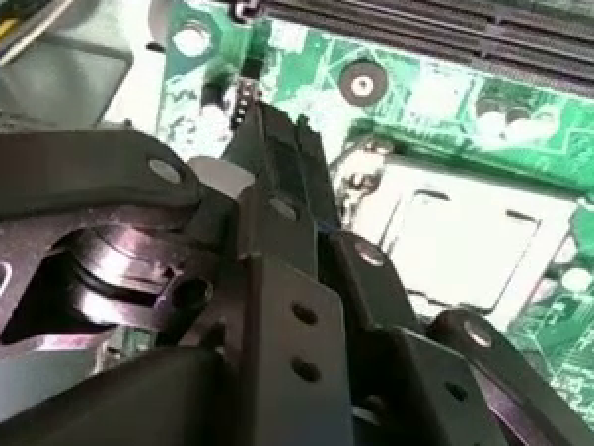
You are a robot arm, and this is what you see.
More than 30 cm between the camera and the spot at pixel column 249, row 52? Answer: No
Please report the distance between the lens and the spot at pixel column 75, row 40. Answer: 20.7 cm
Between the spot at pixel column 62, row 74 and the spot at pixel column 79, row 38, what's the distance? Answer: 1.5 cm
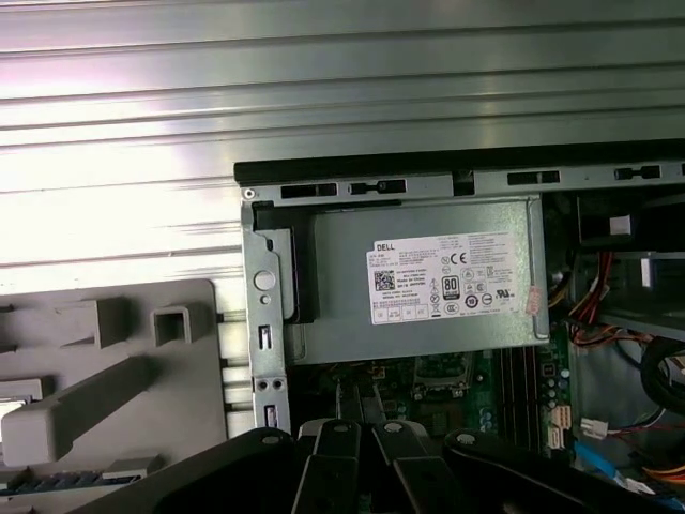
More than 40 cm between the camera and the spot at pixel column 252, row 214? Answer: No
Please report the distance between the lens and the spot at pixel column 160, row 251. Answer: 36.9 cm
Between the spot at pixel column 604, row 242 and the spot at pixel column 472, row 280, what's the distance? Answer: 7.6 cm
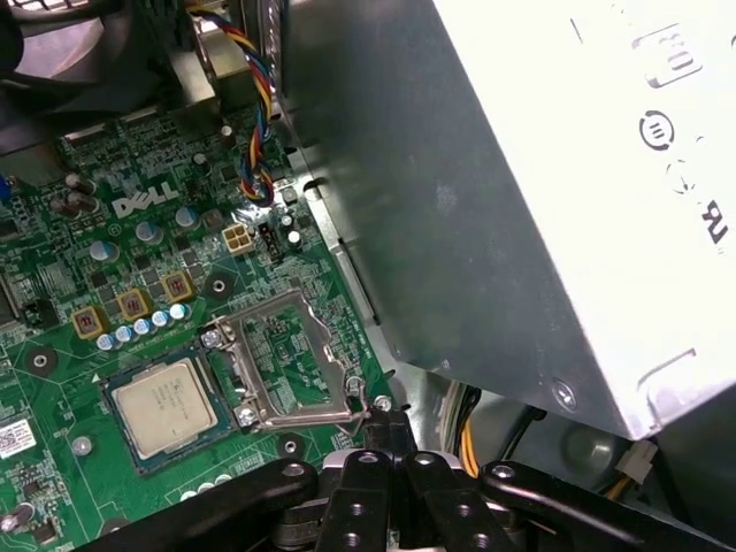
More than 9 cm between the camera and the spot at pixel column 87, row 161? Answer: Yes
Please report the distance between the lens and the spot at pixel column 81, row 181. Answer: 18.3 cm
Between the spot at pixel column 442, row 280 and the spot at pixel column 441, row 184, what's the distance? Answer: 2.9 cm
